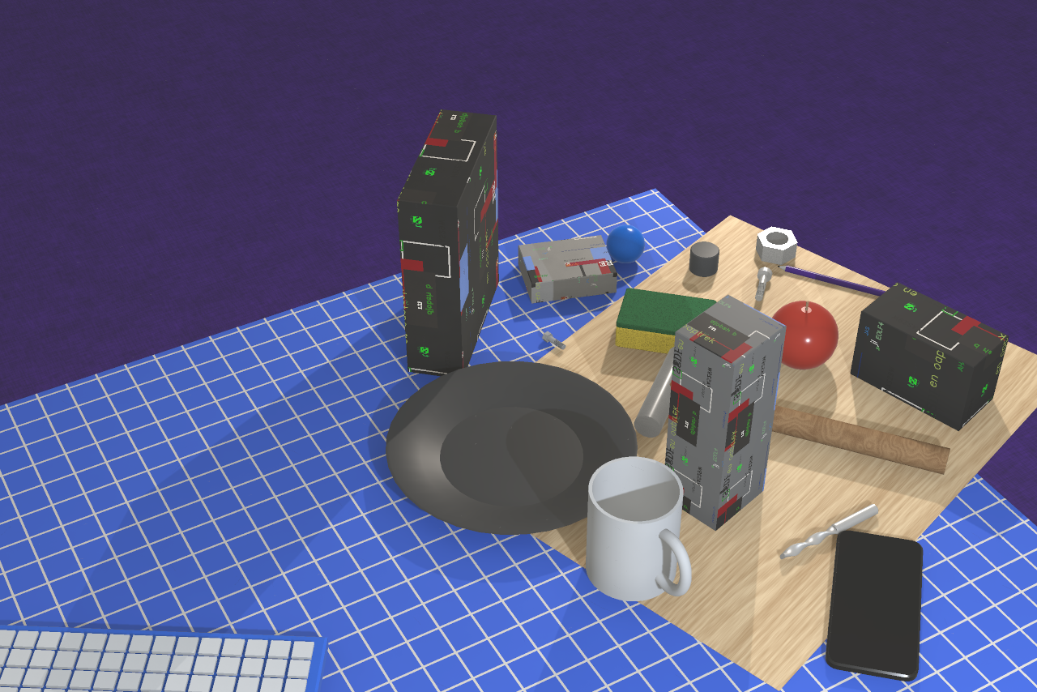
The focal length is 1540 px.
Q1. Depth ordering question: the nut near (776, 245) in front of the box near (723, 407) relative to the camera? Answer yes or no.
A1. No

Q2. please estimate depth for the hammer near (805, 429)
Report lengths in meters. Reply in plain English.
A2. Somewhere near 1.44 m.

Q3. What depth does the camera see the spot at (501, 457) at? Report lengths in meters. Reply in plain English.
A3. I'd estimate 1.44 m.

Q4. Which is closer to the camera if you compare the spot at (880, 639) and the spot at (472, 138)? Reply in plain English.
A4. The spot at (880, 639) is closer to the camera.

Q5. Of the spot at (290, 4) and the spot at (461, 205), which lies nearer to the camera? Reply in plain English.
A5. The spot at (461, 205) is the nearer one.

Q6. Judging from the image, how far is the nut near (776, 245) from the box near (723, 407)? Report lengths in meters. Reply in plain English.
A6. It comes to 0.43 m.

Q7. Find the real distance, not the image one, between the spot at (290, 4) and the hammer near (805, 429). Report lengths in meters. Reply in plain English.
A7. My estimate is 2.72 m.

